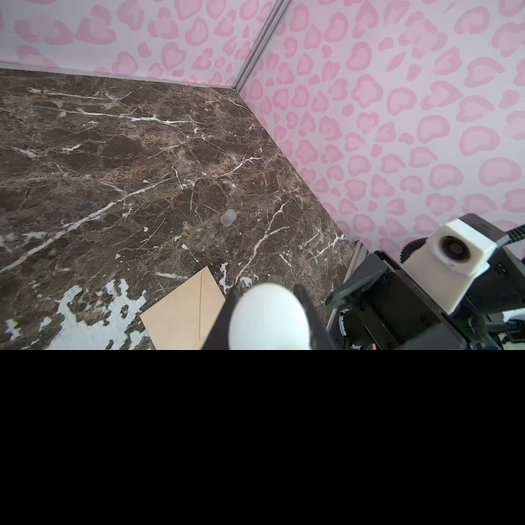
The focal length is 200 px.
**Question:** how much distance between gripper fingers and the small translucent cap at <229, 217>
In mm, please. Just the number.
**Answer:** 335

